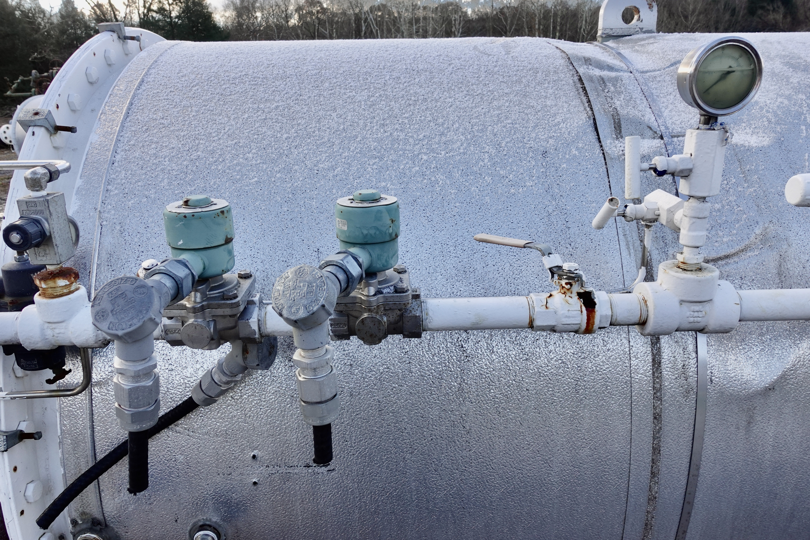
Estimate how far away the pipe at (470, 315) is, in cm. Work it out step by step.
Edges: (423, 315), (529, 312)
Real span ≈ 11.1 cm
Span in the image = √((529 - 423)² + (315 - 312)²) = 106 px
Focal length ≈ 540 px
Depth = focal length · real span / span in the image = 540 · 11.1 / 106 = 56.5 cm
